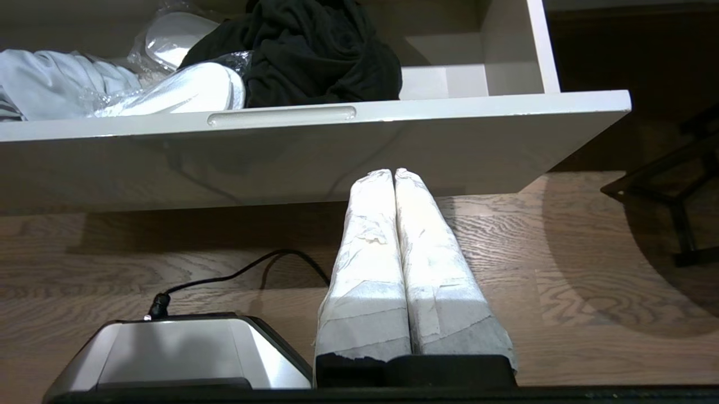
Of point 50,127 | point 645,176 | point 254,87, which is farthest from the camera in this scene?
point 645,176

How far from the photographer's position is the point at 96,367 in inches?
22.76

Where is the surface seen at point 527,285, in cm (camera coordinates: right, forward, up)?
(37.3, 80.9, -18.2)

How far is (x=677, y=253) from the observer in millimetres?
841

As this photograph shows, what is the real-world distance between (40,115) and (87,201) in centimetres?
12.6

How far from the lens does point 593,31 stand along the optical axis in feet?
3.119

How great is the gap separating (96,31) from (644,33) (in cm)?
124.3

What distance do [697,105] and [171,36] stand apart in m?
1.186

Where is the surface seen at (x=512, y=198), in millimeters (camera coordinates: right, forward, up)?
(358, 856, 15)

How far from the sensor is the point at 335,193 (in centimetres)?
49.5

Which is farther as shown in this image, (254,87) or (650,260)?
(650,260)

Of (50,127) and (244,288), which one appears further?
(244,288)

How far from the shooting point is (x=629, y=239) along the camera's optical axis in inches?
32.78

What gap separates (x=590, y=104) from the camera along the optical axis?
287 millimetres

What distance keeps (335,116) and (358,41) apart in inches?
5.83

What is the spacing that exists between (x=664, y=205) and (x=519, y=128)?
0.784 metres

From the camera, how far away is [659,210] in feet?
2.798

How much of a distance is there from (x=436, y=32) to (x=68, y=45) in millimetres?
576

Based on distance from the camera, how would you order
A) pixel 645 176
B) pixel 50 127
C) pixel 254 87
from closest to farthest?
pixel 50 127 → pixel 254 87 → pixel 645 176

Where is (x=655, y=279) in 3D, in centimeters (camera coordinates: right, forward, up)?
(68.3, 82.8, -17.3)

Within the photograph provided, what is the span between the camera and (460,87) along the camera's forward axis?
515 mm

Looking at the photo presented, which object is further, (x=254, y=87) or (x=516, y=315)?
(x=516, y=315)

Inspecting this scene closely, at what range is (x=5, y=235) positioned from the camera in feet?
2.979
